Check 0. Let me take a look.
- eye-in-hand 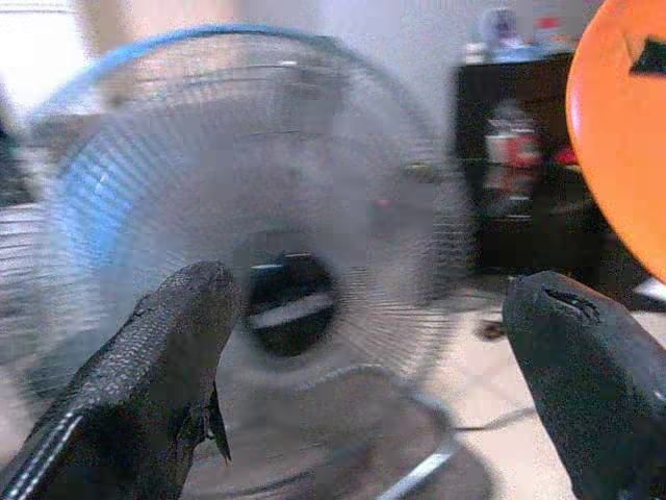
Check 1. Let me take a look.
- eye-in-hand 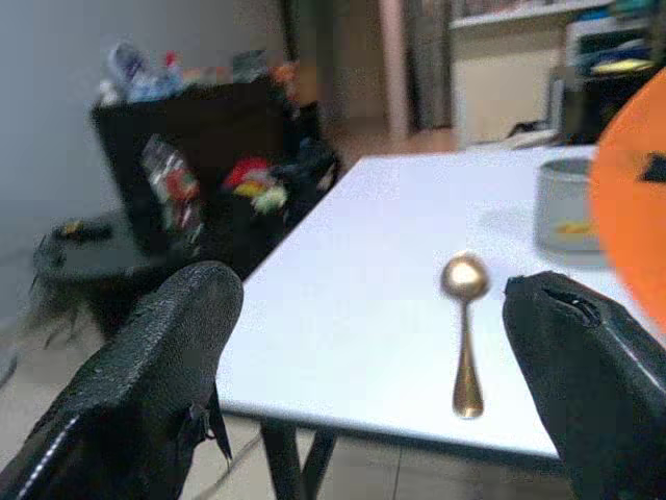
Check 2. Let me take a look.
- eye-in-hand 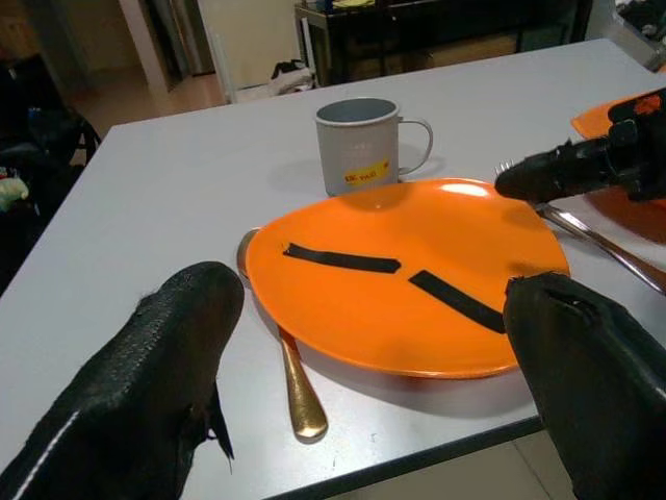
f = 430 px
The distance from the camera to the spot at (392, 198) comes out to 39cm.
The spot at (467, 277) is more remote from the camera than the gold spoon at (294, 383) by 5cm.
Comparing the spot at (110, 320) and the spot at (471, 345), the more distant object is the spot at (110, 320).
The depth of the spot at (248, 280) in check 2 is 32cm.
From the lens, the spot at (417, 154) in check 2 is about 48cm away.
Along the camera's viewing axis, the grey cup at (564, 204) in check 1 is 38cm out.
